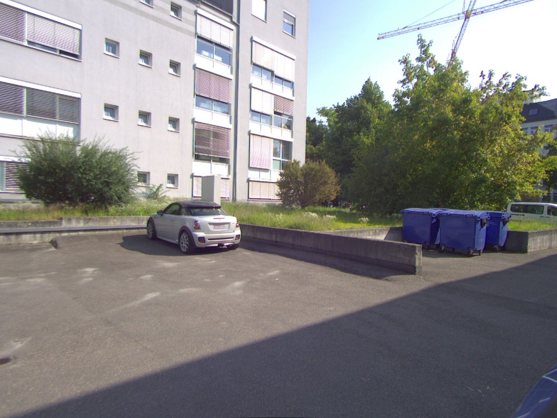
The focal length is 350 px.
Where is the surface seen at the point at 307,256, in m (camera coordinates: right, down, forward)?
(0.72, 1.13, 8.55)

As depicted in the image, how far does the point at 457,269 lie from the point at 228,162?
54.3 ft

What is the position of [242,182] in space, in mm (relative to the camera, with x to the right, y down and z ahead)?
(-2381, -1683, 23064)

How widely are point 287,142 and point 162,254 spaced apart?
21310 millimetres

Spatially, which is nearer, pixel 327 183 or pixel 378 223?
pixel 378 223

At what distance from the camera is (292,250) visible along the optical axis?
9.32 metres

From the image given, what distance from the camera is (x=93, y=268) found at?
23.5 feet

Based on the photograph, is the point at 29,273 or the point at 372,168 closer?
the point at 29,273

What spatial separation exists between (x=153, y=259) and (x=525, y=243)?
465 inches

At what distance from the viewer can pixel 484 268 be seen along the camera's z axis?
324 inches

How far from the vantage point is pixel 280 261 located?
8.37 metres

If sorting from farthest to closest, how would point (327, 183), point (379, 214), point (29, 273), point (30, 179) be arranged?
point (327, 183) > point (379, 214) > point (30, 179) > point (29, 273)

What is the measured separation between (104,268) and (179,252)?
7.67ft

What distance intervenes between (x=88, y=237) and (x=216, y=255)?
4603mm

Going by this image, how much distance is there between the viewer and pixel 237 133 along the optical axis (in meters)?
22.4

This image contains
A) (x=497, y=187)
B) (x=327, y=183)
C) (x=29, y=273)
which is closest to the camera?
(x=29, y=273)

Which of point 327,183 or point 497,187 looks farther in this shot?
point 327,183

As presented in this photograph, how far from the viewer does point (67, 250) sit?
906 centimetres

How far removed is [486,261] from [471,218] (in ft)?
4.58

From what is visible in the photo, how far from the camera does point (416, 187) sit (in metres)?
16.2

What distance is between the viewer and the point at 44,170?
11.4 metres

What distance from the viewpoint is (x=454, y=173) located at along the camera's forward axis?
1597 cm

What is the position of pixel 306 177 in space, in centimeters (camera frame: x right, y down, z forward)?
(171, -186, 2089)
